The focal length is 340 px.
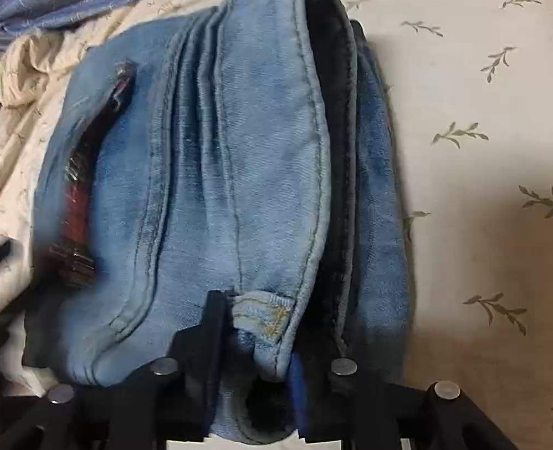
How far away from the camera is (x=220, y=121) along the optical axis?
0.12 m

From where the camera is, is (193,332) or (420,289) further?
(420,289)

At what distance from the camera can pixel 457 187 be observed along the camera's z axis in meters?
0.13

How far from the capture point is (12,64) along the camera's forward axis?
0.35 m

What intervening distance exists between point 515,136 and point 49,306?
9.37 inches

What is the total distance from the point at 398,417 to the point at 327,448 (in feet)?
0.25

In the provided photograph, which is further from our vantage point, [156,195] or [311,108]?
[156,195]

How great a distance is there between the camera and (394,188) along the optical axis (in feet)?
0.42

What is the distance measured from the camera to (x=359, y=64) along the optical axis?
14.1cm

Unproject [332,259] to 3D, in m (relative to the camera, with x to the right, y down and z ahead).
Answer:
(0.019, 0.012, 0.113)

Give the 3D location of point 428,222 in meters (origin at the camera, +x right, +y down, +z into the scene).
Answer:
(0.064, 0.000, 0.134)

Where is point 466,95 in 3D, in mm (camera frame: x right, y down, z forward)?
(95, -61, 139)

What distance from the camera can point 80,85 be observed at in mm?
160

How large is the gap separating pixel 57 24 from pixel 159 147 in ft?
1.63

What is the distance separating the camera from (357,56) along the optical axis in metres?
0.14

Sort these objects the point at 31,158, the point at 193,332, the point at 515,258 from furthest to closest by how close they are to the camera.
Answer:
the point at 31,158 → the point at 515,258 → the point at 193,332

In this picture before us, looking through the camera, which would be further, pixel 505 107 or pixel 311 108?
pixel 505 107

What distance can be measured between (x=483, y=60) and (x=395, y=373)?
156mm

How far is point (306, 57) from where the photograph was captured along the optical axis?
0.10 metres

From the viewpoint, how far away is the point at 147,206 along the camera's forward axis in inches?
5.23

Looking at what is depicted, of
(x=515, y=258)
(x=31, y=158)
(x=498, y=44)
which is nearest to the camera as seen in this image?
(x=515, y=258)

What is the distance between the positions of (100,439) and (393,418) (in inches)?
2.59

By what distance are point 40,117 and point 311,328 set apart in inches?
18.45
